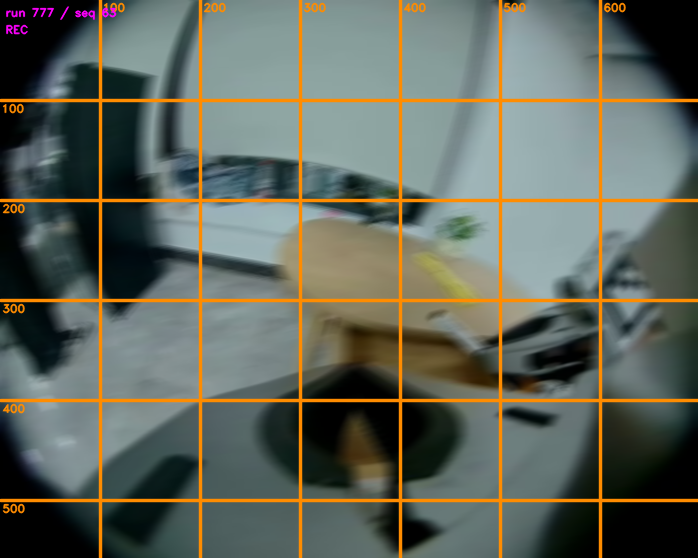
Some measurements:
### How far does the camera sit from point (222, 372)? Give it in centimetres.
It's roughly 45.4 centimetres from the lens.

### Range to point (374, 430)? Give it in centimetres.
The camera is 8.0 centimetres from point (374, 430).

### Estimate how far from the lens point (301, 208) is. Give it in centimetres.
Maybe 85.8 centimetres.

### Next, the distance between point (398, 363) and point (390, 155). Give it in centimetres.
Close to 87.1 centimetres.

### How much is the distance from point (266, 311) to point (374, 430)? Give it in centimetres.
Close to 76.9 centimetres.

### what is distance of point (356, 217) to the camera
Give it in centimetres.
Roughly 96.8 centimetres.

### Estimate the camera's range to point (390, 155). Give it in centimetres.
That's 68.8 centimetres.

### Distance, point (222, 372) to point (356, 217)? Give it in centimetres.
It's about 100.6 centimetres.

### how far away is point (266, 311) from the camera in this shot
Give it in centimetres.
73.1 centimetres.

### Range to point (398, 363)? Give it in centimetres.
I'd say 28.8 centimetres.

